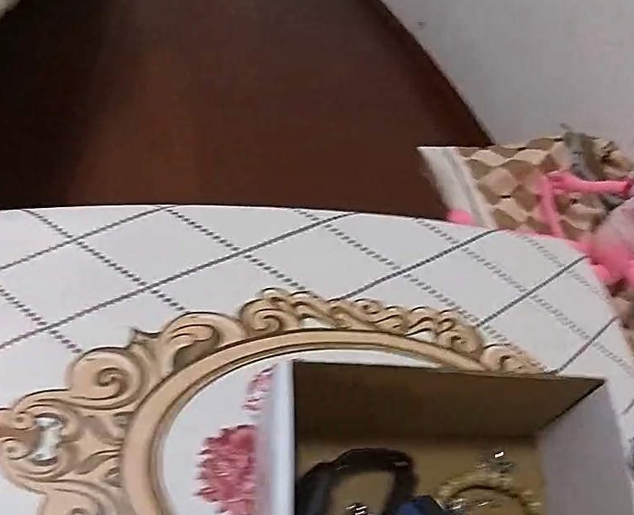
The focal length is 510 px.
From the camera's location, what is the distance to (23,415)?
0.22m

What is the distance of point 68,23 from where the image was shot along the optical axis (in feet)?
4.88

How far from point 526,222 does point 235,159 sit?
0.63 meters

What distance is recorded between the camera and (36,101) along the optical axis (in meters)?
1.15

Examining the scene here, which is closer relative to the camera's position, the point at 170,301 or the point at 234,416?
the point at 234,416

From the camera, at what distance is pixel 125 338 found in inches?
10.37

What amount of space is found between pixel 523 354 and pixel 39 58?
4.955 ft

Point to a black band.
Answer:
(354, 476)

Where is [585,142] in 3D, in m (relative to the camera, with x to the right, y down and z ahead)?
(0.520, -0.233, 0.864)

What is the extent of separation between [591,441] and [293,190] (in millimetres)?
907

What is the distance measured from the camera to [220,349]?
0.897 ft

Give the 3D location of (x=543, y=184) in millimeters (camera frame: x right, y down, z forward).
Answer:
(400, -138, 828)

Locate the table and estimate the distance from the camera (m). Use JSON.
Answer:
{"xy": [29, 301], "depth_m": 0.263}

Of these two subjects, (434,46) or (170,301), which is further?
(434,46)

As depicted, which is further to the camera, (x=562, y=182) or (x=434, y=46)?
(x=434, y=46)

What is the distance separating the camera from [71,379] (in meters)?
0.24

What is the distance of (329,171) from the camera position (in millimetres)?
1158

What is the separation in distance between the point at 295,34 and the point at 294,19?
14.6cm

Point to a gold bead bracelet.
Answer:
[512,509]

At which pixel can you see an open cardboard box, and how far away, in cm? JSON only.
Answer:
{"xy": [586, 501], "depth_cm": 22.4}

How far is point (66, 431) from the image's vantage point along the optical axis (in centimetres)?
22.0
